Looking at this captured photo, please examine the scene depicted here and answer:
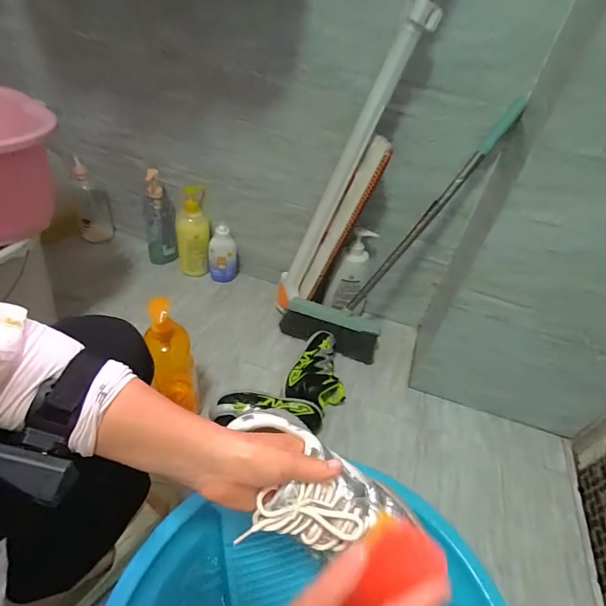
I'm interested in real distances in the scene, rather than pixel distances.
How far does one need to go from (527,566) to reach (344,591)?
0.557 meters

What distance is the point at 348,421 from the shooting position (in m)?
0.835

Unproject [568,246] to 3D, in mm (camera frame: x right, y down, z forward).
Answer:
(401, -85, 572)

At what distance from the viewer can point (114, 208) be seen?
3.891ft

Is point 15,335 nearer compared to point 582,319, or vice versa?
point 15,335

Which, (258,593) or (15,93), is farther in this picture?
(15,93)

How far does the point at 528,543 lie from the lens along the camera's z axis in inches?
26.16

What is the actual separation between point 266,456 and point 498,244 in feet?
1.722

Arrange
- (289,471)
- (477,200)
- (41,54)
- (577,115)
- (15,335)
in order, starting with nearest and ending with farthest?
(15,335) → (289,471) → (577,115) → (477,200) → (41,54)

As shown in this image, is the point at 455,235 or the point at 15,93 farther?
the point at 455,235

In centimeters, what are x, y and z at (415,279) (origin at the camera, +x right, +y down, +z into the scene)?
(28.3, -6.0, 95.7)

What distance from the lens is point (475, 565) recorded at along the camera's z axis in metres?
0.497

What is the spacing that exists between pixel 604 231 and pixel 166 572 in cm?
76.5

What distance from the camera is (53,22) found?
0.836m

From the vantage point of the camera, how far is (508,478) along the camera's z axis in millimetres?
734

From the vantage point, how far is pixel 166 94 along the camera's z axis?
3.077 ft

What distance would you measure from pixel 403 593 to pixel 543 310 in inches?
22.25

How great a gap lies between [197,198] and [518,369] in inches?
32.82

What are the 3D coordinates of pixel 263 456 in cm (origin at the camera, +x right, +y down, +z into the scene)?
(-3.4, 13.2, 32.6)

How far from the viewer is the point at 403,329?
3.411 feet

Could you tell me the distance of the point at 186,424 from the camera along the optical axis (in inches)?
12.74

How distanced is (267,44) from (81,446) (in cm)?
74.5

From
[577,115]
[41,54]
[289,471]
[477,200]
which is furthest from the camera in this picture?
[41,54]
